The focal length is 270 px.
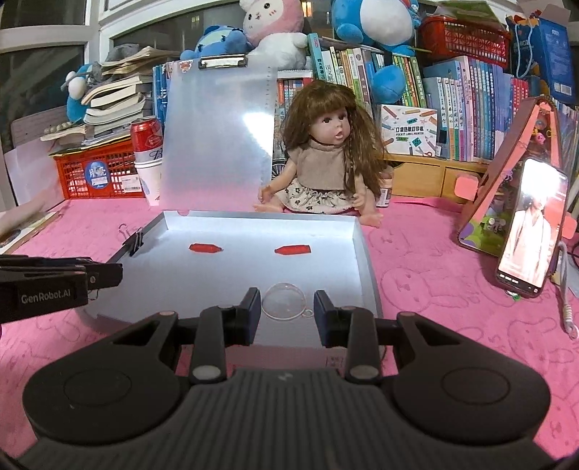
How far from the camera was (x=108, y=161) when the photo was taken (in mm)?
549

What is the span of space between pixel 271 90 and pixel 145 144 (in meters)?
0.264

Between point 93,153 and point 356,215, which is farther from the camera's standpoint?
point 93,153

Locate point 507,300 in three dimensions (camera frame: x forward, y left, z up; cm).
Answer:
(24.0, -27.2, -8.6)

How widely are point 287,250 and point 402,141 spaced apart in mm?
324

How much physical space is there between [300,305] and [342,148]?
27.6 cm

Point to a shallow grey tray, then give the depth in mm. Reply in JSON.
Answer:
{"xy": [366, 260], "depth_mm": 284}

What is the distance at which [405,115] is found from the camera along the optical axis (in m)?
0.447

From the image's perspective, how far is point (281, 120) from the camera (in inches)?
18.84

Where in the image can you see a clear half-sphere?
(284, 300)

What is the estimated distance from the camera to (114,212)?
0.498m

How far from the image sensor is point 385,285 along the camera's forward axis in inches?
11.37

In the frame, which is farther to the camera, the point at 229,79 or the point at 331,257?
the point at 229,79

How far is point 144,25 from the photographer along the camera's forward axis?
0.585 m

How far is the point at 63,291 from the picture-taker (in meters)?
0.109

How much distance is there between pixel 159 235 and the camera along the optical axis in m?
0.386

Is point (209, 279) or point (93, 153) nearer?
point (209, 279)

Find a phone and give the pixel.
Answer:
(532, 224)

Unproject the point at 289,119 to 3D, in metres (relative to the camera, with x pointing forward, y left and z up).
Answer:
(0.419, -0.004, 0.183)

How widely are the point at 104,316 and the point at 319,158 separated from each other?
15.12 inches
